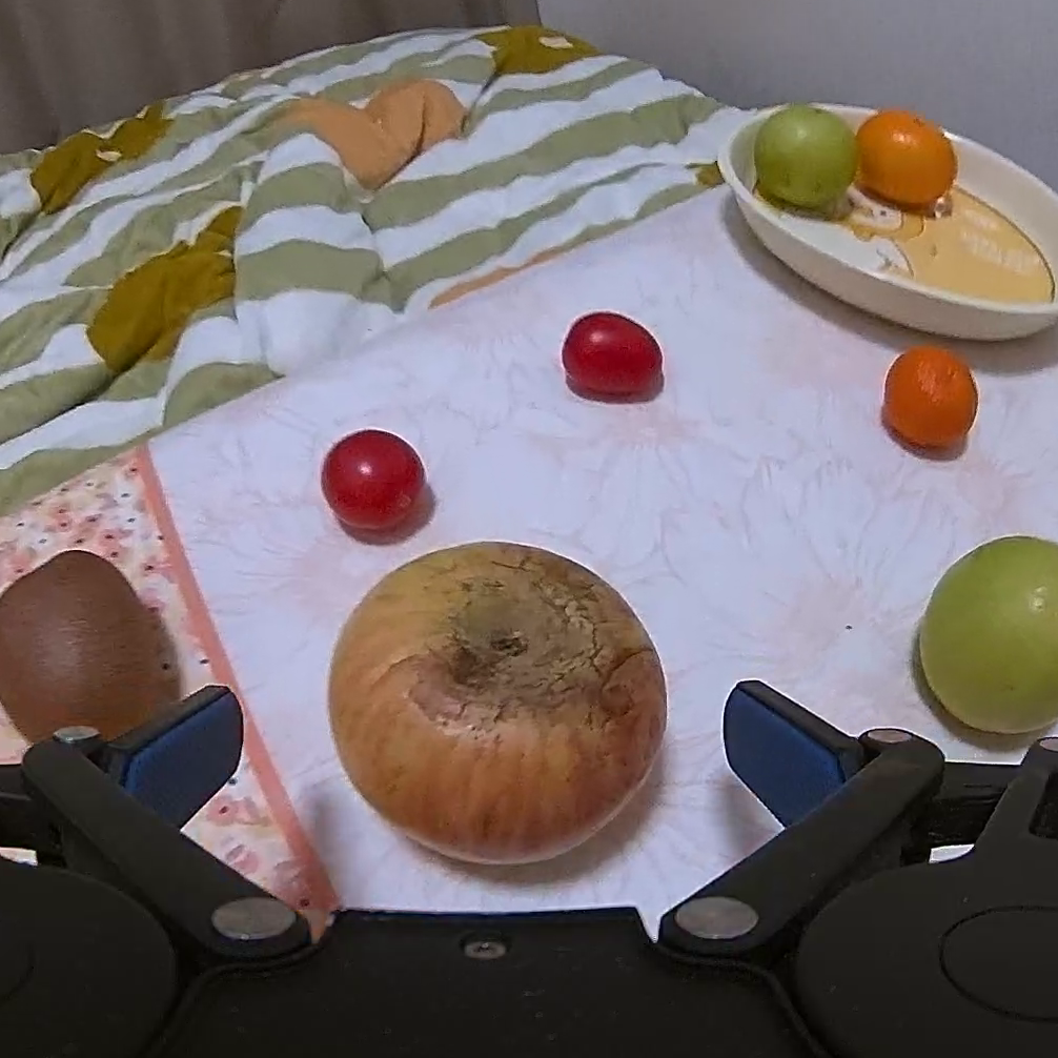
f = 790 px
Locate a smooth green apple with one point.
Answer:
(1012, 632)
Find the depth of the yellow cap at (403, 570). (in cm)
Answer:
I can't answer that: there isn't a yellow cap in the photo.
